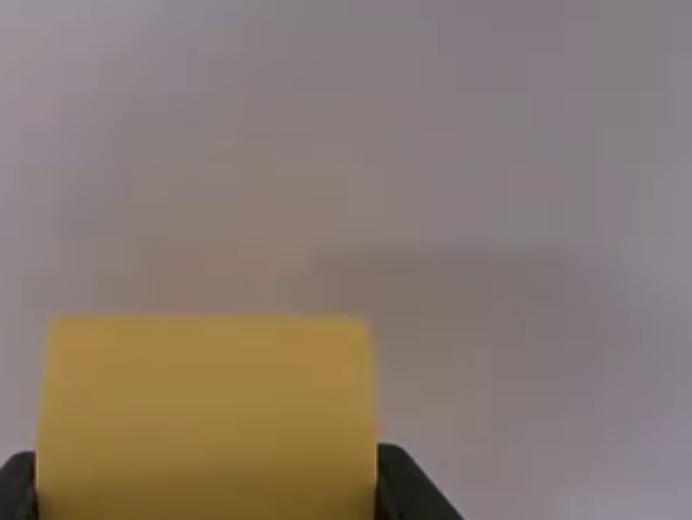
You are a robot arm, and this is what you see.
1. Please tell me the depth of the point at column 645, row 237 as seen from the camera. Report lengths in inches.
4.5
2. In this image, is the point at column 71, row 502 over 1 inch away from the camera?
yes
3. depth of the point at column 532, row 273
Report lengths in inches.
4.6
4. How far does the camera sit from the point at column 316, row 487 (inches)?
3.3
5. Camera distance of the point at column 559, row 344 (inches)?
4.8
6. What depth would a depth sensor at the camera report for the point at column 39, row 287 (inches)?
4.5
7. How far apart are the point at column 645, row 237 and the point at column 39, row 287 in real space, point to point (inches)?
3.0
